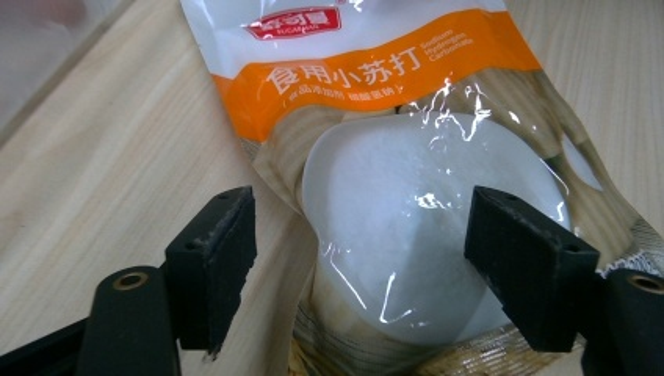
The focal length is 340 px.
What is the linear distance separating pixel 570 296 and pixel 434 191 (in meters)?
0.045

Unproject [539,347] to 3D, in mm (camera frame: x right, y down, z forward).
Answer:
(42, 32, 68)

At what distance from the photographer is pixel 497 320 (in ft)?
0.281

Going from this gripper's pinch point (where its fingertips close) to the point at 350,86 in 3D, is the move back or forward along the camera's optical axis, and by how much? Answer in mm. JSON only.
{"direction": "forward", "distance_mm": 32}

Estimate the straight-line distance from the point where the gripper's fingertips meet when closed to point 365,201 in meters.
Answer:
0.004

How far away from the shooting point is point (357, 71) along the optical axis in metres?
0.151

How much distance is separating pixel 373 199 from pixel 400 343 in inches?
1.71

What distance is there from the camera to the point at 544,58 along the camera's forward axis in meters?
0.181

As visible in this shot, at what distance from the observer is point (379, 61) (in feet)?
0.498

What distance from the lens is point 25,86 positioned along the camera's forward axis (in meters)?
0.124

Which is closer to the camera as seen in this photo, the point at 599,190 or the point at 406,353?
the point at 406,353

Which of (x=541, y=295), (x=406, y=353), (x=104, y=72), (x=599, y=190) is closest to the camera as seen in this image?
(x=541, y=295)

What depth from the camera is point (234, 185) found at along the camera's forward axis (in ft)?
0.431

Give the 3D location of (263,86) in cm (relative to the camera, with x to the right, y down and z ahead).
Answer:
(-2.8, -4.2, 13.9)

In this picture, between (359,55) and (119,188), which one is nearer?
(119,188)

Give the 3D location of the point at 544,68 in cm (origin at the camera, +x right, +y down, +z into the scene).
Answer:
(11.2, -6.3, 17.8)

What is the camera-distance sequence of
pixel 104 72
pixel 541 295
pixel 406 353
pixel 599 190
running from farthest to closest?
1. pixel 104 72
2. pixel 599 190
3. pixel 406 353
4. pixel 541 295

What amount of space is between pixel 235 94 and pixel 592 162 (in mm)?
148

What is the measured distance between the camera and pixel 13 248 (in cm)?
11.3

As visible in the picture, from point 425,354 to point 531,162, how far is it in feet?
0.248

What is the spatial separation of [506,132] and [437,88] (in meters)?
0.032

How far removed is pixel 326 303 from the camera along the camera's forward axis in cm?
9.8

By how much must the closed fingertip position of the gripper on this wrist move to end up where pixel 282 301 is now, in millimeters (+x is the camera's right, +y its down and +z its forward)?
(-27, 31, 3)

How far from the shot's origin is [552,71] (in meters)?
0.178

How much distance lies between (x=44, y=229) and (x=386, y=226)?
0.384ft

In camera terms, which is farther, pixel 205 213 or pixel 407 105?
pixel 407 105

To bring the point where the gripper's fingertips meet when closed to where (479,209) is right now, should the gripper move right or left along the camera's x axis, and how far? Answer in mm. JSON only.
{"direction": "right", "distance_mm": 28}
